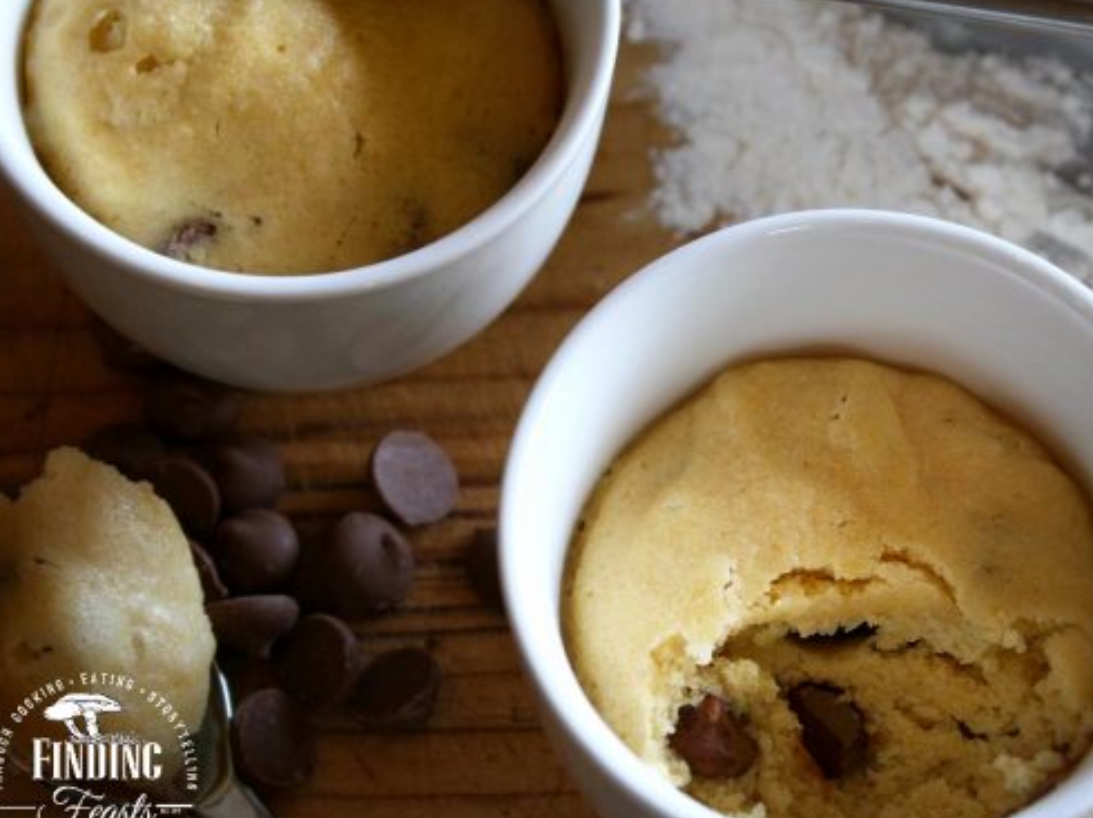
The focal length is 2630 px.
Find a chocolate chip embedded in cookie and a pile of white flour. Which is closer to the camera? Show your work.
Chocolate chip embedded in cookie: at (830, 729), depth ≈ 34.4 cm
Pile of white flour: at (868, 125), depth ≈ 41.3 cm
Compare the depths: 34.4 < 41.3
Answer: chocolate chip embedded in cookie
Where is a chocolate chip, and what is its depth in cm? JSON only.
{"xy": [355, 569], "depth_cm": 37.0}
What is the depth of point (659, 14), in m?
0.421
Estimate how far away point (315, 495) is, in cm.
38.9
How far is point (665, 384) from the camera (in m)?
0.354
